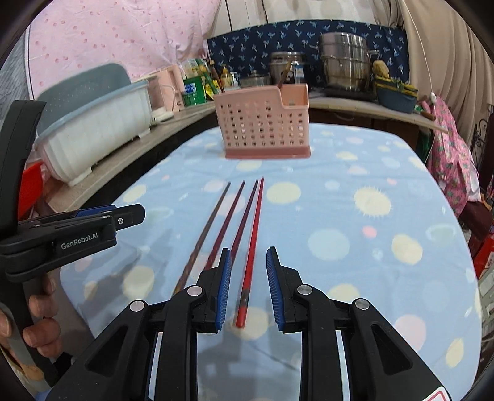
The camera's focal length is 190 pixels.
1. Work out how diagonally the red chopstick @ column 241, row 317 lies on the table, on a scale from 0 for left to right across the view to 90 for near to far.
77°
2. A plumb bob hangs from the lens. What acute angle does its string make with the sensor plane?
37°
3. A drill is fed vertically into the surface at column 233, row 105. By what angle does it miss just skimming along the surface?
2°
